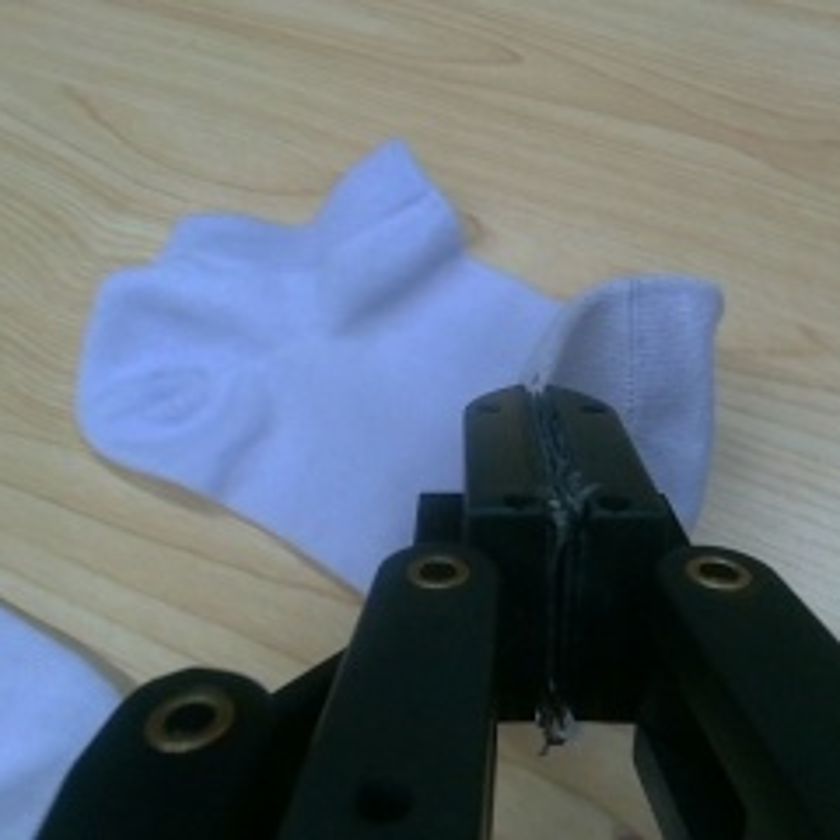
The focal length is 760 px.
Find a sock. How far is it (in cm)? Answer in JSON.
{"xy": [295, 348], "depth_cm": 18.3}
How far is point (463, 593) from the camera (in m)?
0.069
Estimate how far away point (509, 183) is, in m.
0.202
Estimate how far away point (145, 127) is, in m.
0.220
